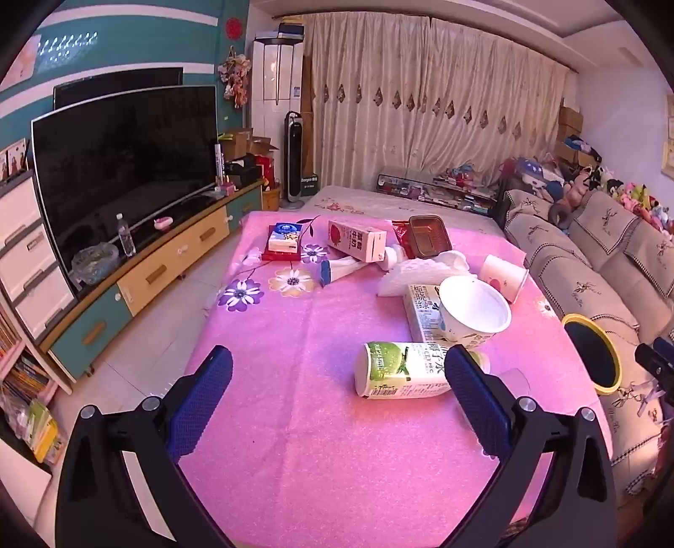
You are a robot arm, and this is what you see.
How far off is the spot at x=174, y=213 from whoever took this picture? Around 141 centimetres.
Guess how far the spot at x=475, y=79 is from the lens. Around 184 centimetres.
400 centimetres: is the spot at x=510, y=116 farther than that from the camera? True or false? False.
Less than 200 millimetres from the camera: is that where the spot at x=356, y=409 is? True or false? False.
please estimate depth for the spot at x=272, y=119 Looks like 223 centimetres.
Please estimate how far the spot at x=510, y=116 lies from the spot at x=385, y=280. Approximately 299 centimetres.
